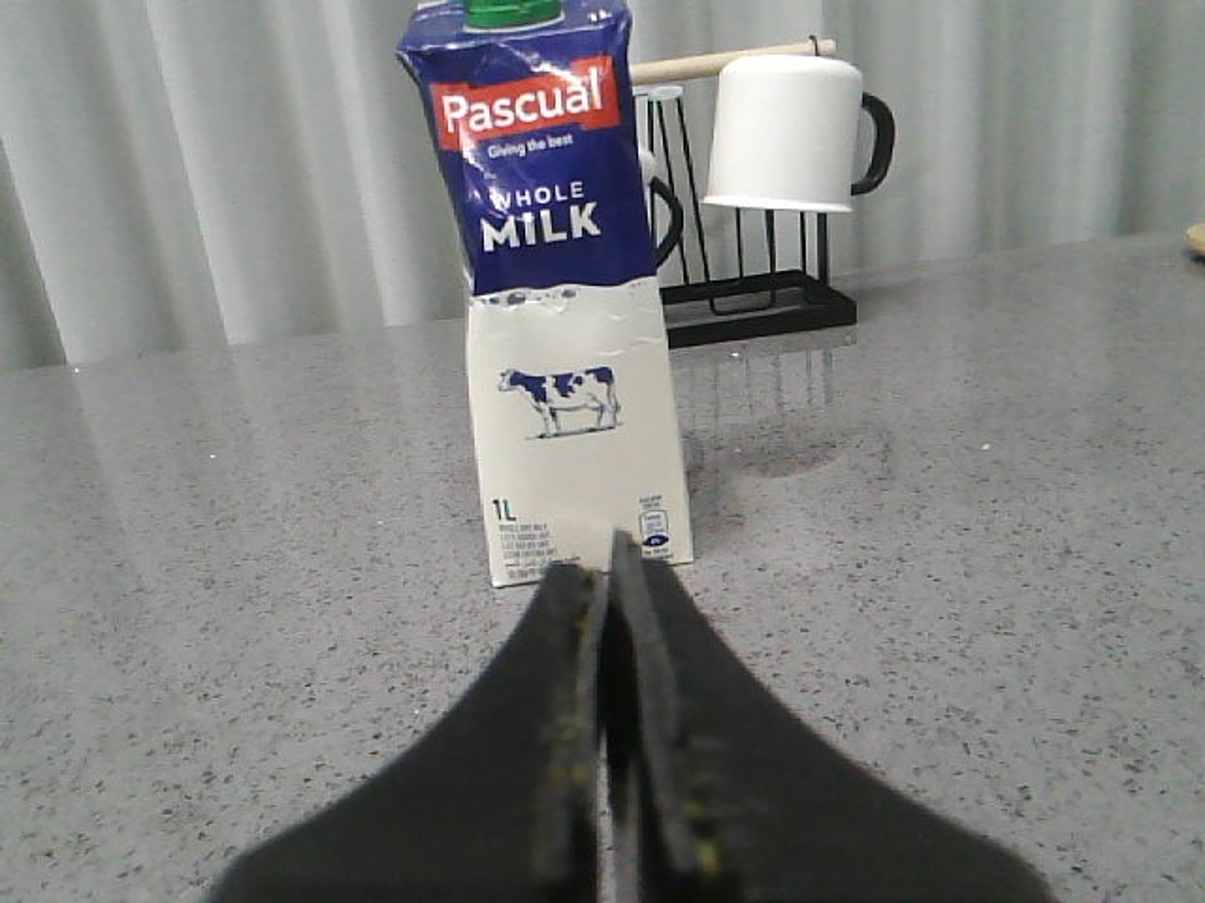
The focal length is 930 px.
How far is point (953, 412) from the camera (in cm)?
45.2
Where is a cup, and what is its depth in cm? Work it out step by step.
Pixel: (784, 136)
Opposite edges: (796, 209), (808, 57)
Apparent size = sqrt((808 - 796)**2 + (209 - 57)**2) = 152 px
Actual size ~ 8.5 cm
Distance from the camera = focal length * actual size / apparent size = 930 * 8.5 / 152 = 52.0 cm
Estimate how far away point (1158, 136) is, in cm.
77.2
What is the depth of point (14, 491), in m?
0.496
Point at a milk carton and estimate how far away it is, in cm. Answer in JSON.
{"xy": [524, 85], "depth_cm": 27.7}
